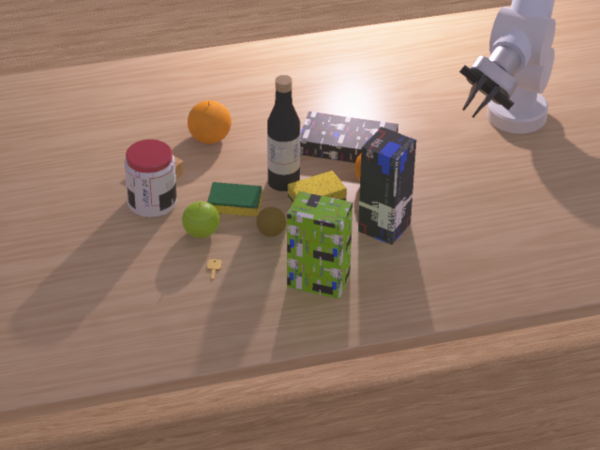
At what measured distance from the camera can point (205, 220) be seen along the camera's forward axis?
2748mm

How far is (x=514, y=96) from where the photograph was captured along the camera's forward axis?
2.994 meters

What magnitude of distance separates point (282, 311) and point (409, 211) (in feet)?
1.036

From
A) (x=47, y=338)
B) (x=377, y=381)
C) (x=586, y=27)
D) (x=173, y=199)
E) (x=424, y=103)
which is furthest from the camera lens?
(x=377, y=381)

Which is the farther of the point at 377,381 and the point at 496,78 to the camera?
the point at 377,381

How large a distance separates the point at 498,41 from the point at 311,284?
21.95 inches

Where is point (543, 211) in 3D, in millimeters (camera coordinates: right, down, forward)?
(443, -25, 2851)

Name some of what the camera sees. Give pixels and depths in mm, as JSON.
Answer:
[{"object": "sponge", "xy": [235, 199], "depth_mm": 2831}, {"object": "bottle", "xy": [283, 138], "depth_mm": 2807}]

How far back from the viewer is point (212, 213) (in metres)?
2.758

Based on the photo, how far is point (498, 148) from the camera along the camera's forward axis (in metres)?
2.990

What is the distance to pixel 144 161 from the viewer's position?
2.764 meters

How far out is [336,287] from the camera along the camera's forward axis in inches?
104.58

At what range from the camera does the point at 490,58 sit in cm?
276.8

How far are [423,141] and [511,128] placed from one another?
6.78 inches

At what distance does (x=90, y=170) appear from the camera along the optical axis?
2.932 metres

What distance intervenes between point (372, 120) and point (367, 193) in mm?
299

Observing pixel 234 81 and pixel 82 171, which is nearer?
pixel 82 171

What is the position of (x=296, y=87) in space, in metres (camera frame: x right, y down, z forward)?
(-0.007, -0.275, 3.134)
